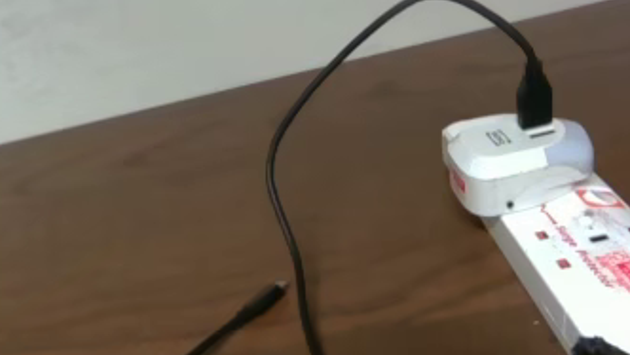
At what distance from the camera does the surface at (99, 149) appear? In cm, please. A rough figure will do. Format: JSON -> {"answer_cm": 56}
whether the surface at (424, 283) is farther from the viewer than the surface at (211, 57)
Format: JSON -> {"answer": false}
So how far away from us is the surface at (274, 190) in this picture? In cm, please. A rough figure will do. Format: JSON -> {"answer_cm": 44}
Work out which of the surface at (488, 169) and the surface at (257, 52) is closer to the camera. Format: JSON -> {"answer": "surface at (488, 169)"}
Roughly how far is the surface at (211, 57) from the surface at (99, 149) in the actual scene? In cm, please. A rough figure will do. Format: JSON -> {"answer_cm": 14}
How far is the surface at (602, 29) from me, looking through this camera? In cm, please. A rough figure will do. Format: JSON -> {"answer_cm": 57}
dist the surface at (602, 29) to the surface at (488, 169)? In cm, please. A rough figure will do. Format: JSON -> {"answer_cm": 31}
